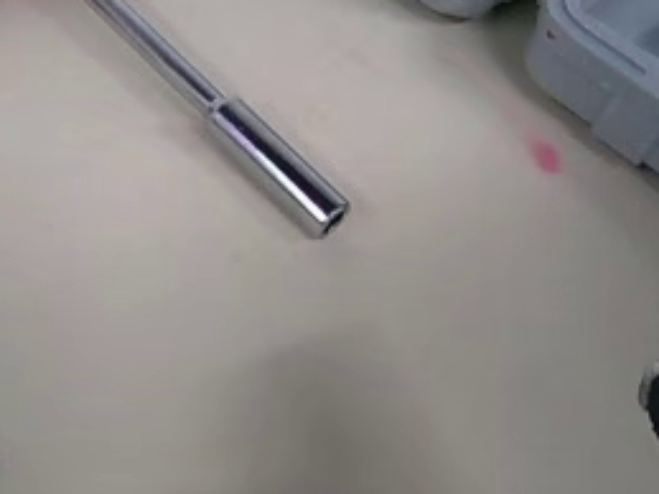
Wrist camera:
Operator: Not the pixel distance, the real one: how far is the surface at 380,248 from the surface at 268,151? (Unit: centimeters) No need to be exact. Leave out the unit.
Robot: 3
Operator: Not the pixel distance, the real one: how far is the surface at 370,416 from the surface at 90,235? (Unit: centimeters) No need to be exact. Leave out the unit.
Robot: 6
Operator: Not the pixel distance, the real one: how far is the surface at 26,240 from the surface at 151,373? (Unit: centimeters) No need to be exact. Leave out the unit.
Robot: 3
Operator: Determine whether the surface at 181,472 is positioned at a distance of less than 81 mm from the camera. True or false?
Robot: false
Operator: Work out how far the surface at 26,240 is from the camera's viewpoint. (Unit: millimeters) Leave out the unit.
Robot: 161
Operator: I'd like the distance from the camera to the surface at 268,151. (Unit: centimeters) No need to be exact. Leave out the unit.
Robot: 18
